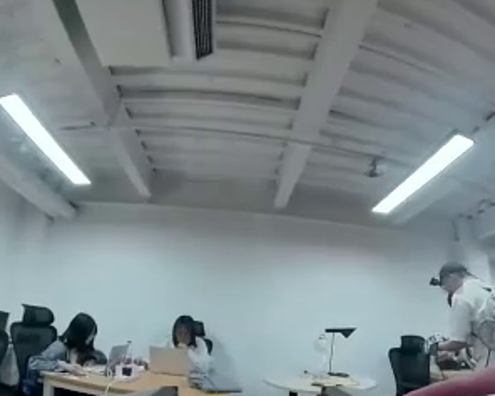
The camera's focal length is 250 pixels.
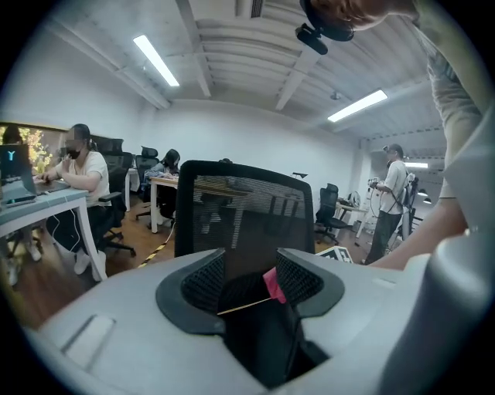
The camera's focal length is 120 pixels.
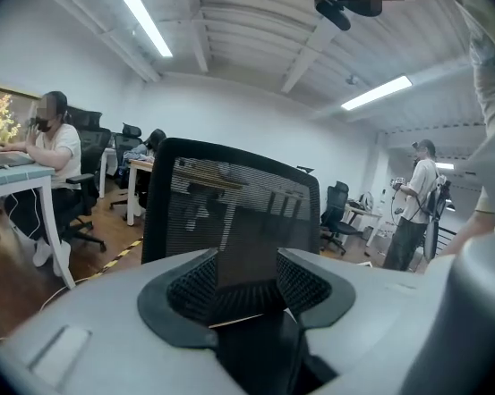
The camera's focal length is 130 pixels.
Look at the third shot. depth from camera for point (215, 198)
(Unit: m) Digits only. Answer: 0.29
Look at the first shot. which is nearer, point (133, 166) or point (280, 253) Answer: point (133, 166)
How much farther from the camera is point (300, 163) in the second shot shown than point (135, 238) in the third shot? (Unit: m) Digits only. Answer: 1.54
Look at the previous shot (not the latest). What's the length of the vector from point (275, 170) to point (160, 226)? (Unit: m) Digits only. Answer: 2.50
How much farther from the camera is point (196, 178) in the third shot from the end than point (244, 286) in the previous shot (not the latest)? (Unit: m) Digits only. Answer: 2.93
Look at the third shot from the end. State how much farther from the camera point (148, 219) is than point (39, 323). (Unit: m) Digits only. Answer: 1.52
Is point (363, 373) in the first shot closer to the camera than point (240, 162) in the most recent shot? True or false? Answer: false
